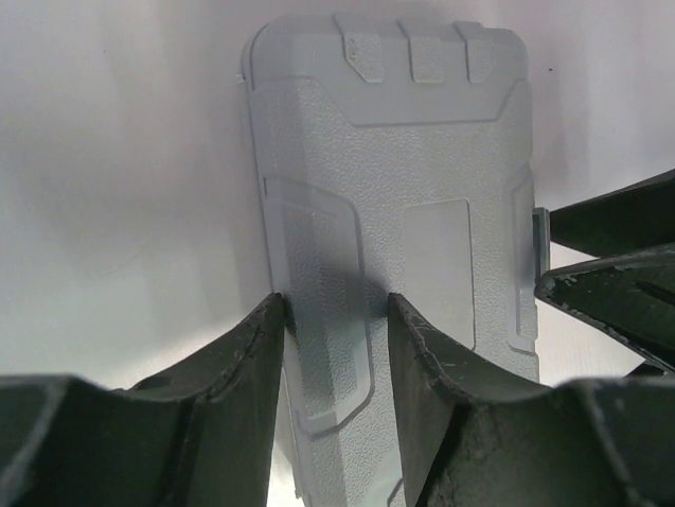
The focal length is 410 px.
Depth of pixel (292, 129) from the viewer in cm?

12.9

Any idea how far pixel (345, 19) is from pixel (342, 123) in cm?

3.4

Checking: how far is pixel (317, 347) from my camera right now in cm?

14.1

Which is at a greater distance from the camera, pixel (108, 382) or pixel (644, 81)?

pixel (644, 81)

How far into the scene is pixel (345, 19), counting from the camera in cm?

13.3

Along the viewing direction, how far away is pixel (555, 37) in cm?

24.1

What's the camera's distance to pixel (342, 123) in cm?

13.4

What distance separates pixel (317, 347) from pixel (555, 37) in cm?

23.3

